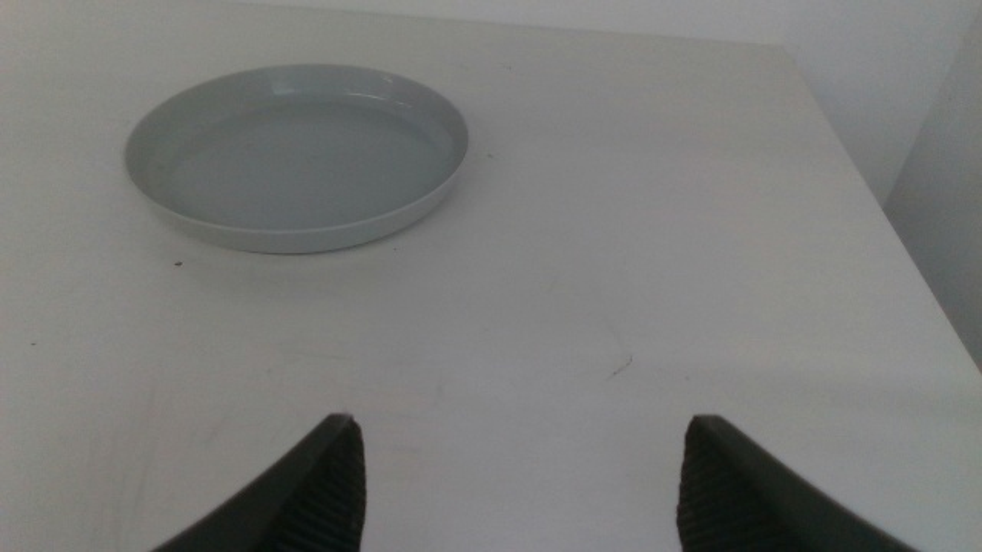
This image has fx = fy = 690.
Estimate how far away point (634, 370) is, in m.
0.303
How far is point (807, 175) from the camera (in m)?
0.433
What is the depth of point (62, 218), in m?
0.357
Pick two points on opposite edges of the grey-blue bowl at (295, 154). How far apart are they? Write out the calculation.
Physical size ≈ 18.0 cm
Opposite edges: (125, 159), (462, 159)
Apparent size = 462 − 125 = 337 px
